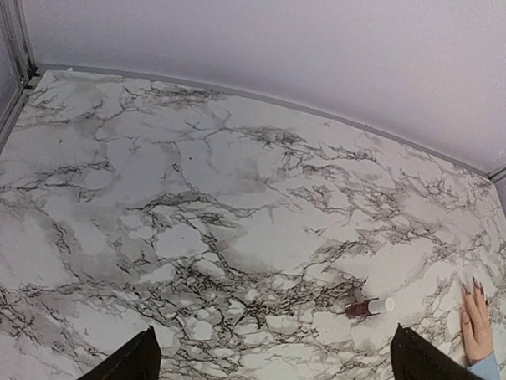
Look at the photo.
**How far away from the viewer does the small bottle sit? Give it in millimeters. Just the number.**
331

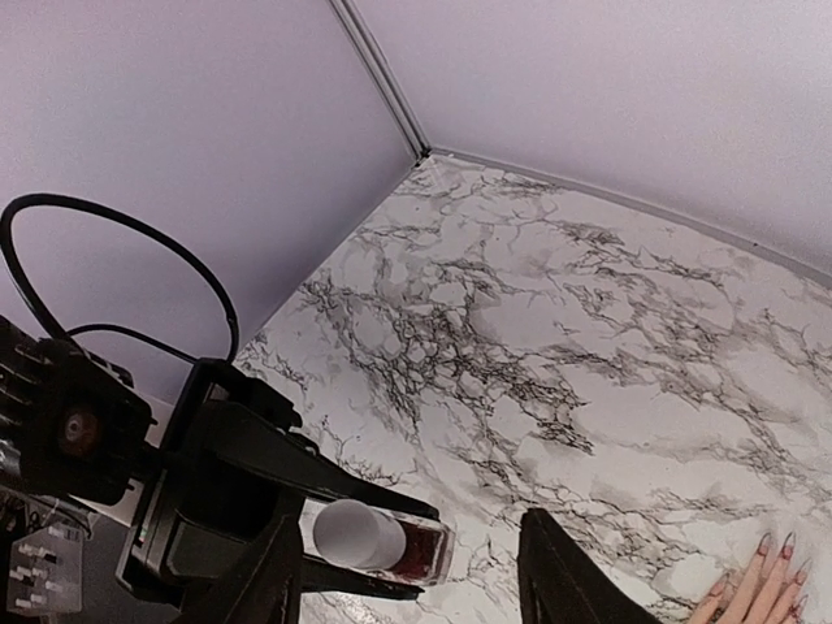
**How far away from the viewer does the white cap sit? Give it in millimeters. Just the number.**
91

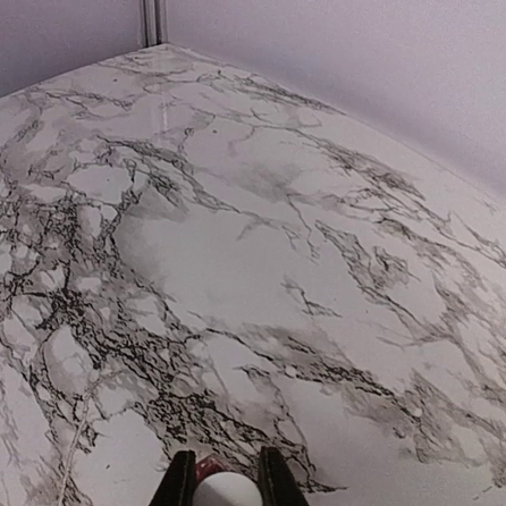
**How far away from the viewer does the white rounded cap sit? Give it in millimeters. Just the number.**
70

